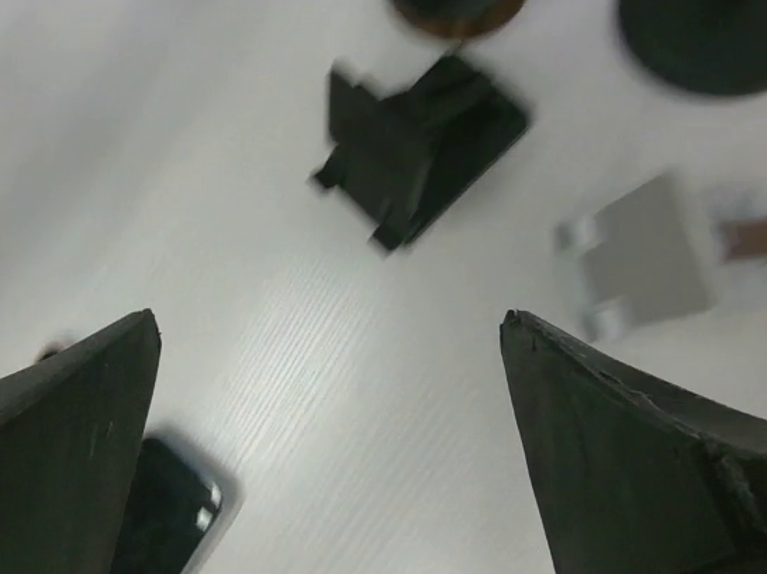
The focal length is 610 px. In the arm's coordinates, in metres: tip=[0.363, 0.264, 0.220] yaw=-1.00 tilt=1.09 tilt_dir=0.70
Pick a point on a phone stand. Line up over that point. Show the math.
Phone stand: pixel (422, 139)
Where the gripper would land: (420, 351)
Gap right in the image ≈ 0.014 m
Gap up in the image ≈ 0.090 m
Image right, in the arm's axes = (cos(yaw), sin(yaw)) = (cos(-1.00), sin(-1.00)) = (0.540, -0.841)
Image up, in the arm's axes = (-sin(yaw), cos(yaw)) = (0.841, 0.540)
Move = gap right × image right + gap up × image up = 0.014 × (0.540, -0.841) + 0.090 × (0.841, 0.540) = (0.083, 0.037) m
Target = tip + move = (0.363, 0.264) + (0.083, 0.037) = (0.446, 0.301) m
Distance to move = √(0.083² + 0.037²) = 0.091 m
Lined up before moving (within 0.02 m)? 0.091 ≥ 0.02, so no
